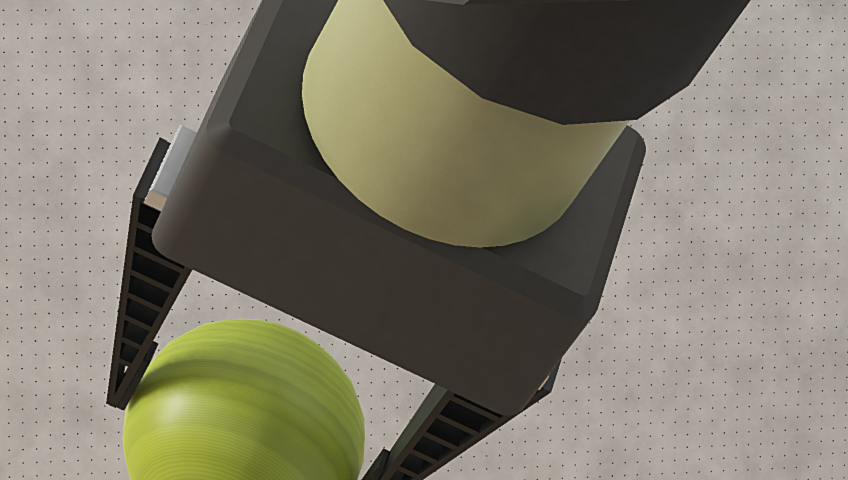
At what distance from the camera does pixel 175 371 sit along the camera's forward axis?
0.689m

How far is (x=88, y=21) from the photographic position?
269.0cm

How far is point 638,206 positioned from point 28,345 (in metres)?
0.624

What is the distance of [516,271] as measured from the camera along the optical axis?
1.917 feet

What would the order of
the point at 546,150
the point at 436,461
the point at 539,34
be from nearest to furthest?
the point at 539,34, the point at 546,150, the point at 436,461

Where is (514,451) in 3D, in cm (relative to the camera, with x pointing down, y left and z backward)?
(21.3, -9.1, -284.9)

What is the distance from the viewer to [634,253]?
2.850 metres

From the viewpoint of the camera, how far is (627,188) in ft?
1.999

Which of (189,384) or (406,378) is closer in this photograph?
(189,384)

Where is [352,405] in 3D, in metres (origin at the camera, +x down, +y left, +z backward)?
(0.041, 0.018, -0.698)

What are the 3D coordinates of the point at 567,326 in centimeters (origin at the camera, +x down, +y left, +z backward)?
(1.8, -3.0, -58.9)

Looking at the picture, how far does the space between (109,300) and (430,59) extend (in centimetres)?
221.4

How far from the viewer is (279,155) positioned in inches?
22.77

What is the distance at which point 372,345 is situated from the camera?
61.1 cm

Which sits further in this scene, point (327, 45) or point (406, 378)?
point (406, 378)

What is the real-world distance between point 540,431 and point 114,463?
0.431 metres

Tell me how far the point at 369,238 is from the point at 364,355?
2.217m

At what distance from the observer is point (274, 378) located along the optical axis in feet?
2.243

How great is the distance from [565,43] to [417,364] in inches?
4.58

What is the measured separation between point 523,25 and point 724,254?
2375mm

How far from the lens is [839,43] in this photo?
2871mm

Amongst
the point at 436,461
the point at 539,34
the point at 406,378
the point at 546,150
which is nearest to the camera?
the point at 539,34
